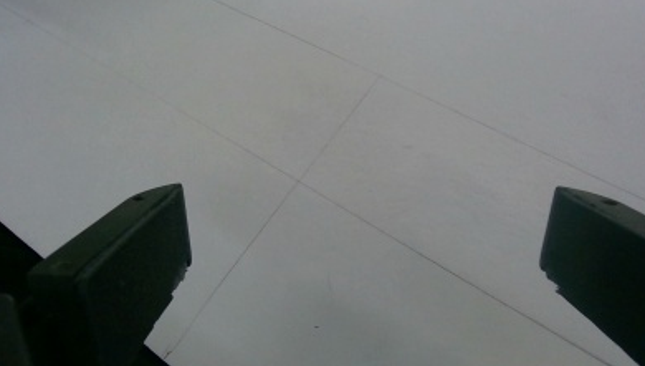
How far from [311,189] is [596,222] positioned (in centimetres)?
14.5

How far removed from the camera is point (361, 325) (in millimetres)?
172

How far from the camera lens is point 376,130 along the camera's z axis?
220 millimetres

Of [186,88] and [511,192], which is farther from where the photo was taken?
[186,88]

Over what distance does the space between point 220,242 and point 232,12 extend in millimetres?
179

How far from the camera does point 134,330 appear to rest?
0.070 m

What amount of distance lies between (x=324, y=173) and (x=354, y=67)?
83 millimetres

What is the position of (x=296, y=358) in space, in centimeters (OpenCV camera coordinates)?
(-1.2, 8.1, 16.7)

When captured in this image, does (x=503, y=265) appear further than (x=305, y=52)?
No

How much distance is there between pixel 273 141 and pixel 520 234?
14.7 cm

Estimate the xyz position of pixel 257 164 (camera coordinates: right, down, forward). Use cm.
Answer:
(-3.8, -1.1, 21.2)

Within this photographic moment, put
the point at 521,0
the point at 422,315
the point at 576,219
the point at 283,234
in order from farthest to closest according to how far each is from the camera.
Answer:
the point at 521,0 > the point at 283,234 > the point at 422,315 > the point at 576,219

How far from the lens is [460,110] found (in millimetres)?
224

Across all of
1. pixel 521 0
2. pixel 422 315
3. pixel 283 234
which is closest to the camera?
pixel 422 315

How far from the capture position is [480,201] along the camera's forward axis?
197 millimetres

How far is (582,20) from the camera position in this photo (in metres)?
0.255

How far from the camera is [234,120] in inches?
8.93

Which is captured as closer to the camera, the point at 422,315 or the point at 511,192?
the point at 422,315

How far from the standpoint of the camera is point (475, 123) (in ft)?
0.718

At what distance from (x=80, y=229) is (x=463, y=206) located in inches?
8.25

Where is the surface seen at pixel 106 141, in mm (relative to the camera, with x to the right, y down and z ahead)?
(-133, -26, 223)

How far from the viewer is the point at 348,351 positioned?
0.167 m

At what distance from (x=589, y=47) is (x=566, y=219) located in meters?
0.232
